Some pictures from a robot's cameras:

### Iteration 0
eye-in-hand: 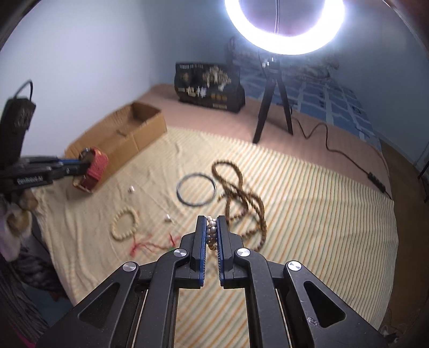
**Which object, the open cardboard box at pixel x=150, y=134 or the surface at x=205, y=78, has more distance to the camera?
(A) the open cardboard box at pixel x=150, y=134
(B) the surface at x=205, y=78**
(B)

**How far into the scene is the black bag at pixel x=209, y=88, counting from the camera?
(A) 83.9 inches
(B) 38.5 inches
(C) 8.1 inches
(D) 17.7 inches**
(D)

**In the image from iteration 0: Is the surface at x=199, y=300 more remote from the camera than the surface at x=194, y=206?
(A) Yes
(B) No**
(B)

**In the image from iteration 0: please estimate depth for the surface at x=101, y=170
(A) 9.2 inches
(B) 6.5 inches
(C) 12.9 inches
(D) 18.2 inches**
(B)


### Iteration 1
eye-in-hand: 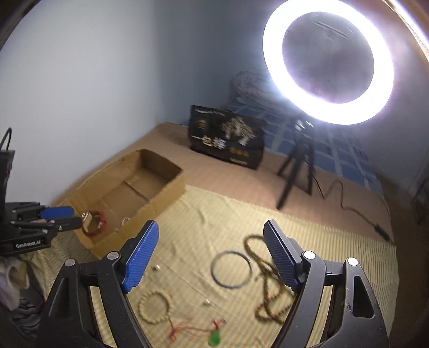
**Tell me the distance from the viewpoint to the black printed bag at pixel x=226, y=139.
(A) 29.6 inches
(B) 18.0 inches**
(B)


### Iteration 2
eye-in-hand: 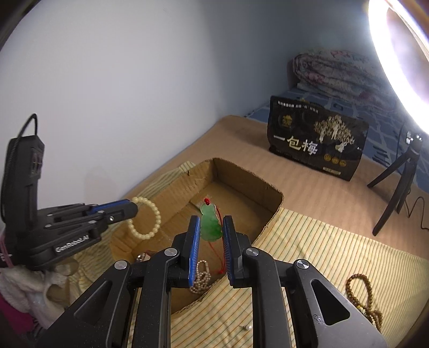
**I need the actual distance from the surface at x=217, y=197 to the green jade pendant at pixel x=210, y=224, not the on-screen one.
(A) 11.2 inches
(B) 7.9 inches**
(B)

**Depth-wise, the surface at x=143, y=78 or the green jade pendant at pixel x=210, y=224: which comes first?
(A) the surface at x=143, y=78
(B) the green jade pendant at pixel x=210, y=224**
(B)


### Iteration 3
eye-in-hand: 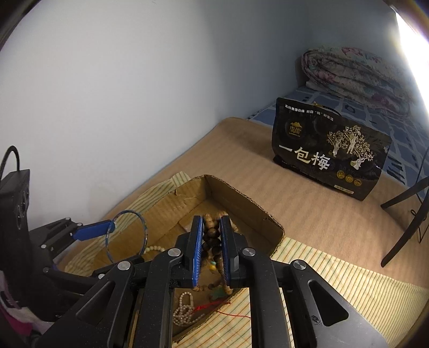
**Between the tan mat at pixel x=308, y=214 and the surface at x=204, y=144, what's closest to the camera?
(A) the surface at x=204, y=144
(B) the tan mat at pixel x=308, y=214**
(B)

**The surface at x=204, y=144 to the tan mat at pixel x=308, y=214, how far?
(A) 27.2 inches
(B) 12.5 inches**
(B)

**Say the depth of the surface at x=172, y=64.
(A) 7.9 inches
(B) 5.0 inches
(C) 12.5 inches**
(C)

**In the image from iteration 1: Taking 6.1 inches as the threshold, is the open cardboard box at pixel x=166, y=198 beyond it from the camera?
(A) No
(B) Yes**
(B)

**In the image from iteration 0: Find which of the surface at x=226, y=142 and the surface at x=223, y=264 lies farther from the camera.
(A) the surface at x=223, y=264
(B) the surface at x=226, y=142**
(B)

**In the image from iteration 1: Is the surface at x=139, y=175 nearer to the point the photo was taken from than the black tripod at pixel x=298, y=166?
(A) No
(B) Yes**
(A)

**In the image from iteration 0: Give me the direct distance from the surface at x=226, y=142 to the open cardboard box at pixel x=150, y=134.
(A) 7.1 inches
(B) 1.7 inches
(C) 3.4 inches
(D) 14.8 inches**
(A)

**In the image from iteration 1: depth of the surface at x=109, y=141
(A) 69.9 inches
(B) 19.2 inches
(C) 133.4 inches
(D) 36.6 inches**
(B)

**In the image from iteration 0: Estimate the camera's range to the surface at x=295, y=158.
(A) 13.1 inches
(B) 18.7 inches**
(A)

